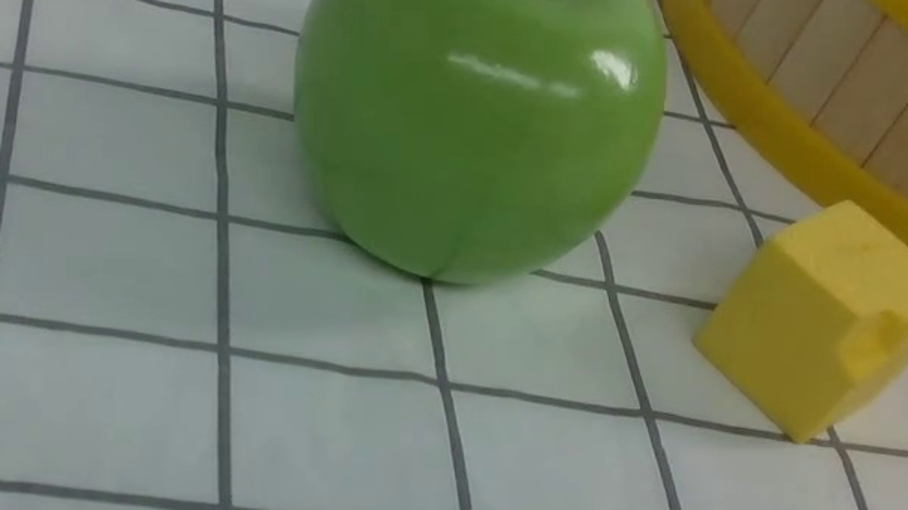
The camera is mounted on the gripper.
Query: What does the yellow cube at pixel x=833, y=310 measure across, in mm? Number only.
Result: 47
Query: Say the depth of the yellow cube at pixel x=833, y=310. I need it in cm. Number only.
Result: 28.7
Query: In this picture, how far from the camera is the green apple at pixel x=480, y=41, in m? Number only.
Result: 0.263
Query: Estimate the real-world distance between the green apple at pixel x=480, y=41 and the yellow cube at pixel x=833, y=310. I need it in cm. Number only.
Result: 9.6
